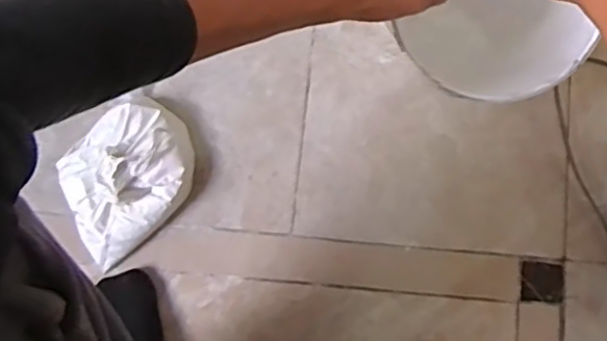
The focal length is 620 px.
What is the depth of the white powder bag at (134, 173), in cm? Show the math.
Edges: (185, 124), (79, 237)
Actual span ≈ 16.0 cm
Span in pixels = √((185 - 79)² + (237 - 124)²) = 155 px
Distance from the camera = focal length × actual span / span in pixels = 620 × 16.0 / 155 = 64.0 cm
